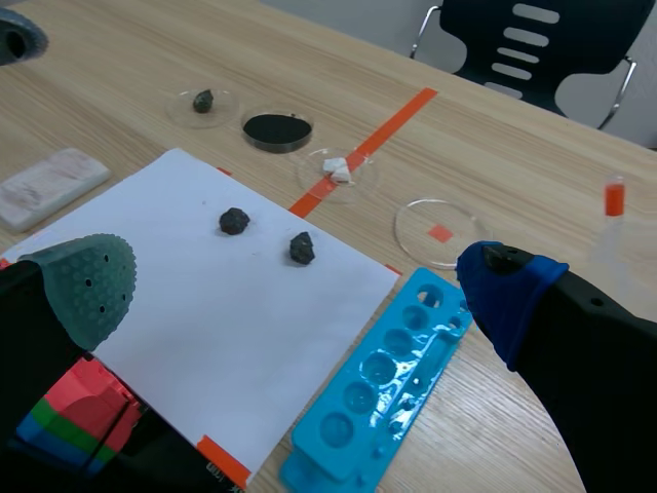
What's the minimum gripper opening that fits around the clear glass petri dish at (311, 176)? 93 millimeters
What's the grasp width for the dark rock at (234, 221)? 26 millimeters
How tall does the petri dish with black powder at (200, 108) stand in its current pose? 20 millimeters
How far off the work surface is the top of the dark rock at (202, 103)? 21 millimeters
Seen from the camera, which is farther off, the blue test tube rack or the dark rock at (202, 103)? the dark rock
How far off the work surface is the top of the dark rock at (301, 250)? 19 millimeters
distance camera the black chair 1047 millimeters
